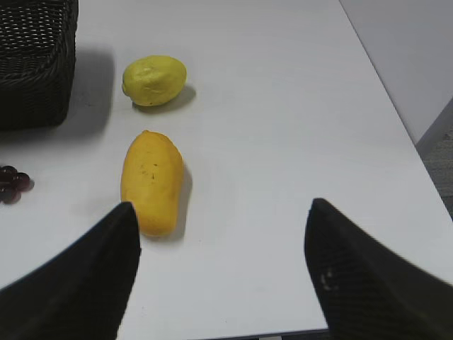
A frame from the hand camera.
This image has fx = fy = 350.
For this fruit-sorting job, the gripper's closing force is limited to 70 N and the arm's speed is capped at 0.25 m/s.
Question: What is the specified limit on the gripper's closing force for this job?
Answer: The gripper's closing force is limited to 70 N.

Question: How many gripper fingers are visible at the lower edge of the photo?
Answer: Two fingers

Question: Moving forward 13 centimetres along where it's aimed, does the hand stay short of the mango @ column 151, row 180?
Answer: Yes.

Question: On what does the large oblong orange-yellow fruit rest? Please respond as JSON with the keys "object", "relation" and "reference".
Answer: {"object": "large oblong orange-yellow fruit", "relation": "on", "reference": "white tabletop"}

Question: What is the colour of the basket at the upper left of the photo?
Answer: Black

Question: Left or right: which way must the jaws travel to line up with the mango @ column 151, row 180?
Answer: Left.

